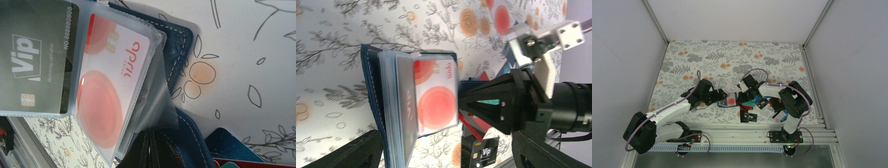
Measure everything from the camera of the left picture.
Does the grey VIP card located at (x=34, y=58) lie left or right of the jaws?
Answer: left
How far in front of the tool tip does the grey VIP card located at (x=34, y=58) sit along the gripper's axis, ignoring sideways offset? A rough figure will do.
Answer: 2 cm
